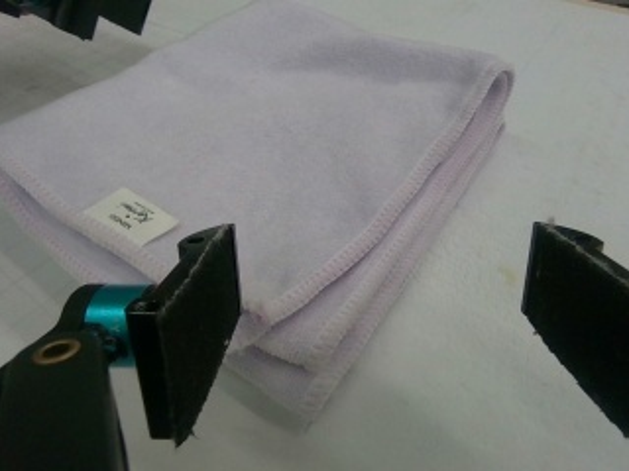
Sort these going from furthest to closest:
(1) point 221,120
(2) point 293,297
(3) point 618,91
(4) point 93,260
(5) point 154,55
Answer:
(3) point 618,91
(5) point 154,55
(1) point 221,120
(4) point 93,260
(2) point 293,297

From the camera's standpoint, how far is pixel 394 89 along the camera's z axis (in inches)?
8.03

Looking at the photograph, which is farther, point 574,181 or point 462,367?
point 574,181

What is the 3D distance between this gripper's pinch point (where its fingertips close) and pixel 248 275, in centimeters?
5.1

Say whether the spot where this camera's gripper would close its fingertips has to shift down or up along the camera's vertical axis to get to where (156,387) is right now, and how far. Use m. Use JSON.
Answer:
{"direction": "down", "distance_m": 0.019}

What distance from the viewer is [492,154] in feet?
0.731

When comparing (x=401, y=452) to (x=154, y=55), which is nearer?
(x=401, y=452)

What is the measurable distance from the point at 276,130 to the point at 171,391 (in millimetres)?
144

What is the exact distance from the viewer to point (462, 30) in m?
0.321

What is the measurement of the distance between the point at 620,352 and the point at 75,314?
3.62 inches

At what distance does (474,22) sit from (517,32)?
3.5cm

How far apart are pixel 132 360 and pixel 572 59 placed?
0.332 meters

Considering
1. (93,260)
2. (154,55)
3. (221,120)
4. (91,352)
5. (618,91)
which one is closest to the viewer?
(91,352)

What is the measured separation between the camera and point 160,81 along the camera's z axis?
0.215 meters

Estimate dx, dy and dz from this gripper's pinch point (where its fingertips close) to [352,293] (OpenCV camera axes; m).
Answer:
(-0.002, 0.013, 0.028)

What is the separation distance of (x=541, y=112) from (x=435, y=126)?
0.351ft

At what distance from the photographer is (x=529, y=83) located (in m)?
0.268

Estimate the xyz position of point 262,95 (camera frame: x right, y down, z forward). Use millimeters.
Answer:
(-25, -69, 210)

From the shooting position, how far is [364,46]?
0.213m

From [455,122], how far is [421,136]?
0.015 meters

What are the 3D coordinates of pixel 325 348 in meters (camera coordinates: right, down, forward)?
(0.003, 0.034, 0.129)

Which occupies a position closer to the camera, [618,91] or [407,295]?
[407,295]

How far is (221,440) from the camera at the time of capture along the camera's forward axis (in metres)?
0.136

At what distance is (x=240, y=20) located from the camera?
0.237m

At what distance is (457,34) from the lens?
31.8 cm

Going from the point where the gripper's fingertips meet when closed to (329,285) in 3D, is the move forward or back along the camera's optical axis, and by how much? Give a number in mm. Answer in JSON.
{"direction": "forward", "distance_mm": 27}

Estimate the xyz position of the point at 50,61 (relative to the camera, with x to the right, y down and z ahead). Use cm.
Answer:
(-18.7, -12.4, 31.2)
